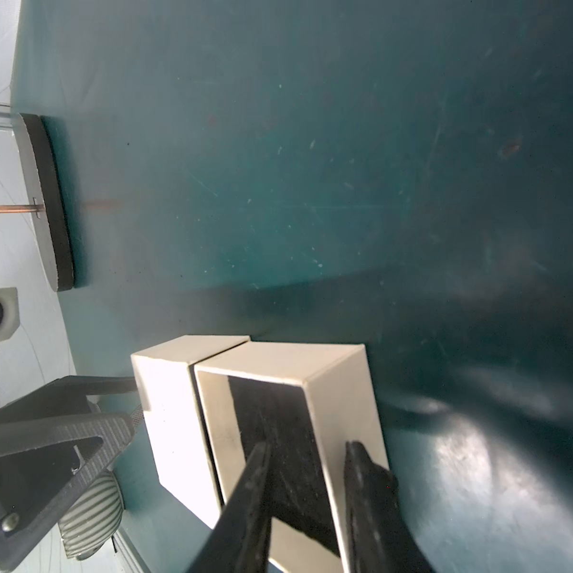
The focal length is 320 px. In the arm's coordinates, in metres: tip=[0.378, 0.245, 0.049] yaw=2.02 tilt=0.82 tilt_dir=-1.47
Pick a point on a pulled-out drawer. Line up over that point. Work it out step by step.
Pulled-out drawer: at (351, 397)
Spot straight below the gripper: (324, 445)
Error right in the image ≈ 0.000 m
Error up in the image ≈ 0.010 m
Image right, in the arm's axes = (cos(yaw), sin(yaw)) = (cos(2.02), sin(2.02)) = (-0.434, 0.901)
Image up, in the arm's axes = (-sin(yaw), cos(yaw)) = (-0.901, -0.434)
Move = error right × image right + error up × image up = 0.000 × (-0.434, 0.901) + 0.010 × (-0.901, -0.434) = (-0.009, -0.004) m
New position = tip + move = (0.378, 0.245) + (-0.009, -0.004) = (0.369, 0.241) m
Distance to move = √((-0.009)² + (-0.004)²) = 0.010 m
Lined up to begin with (within 0.02 m)? 0.010 < 0.02, so yes
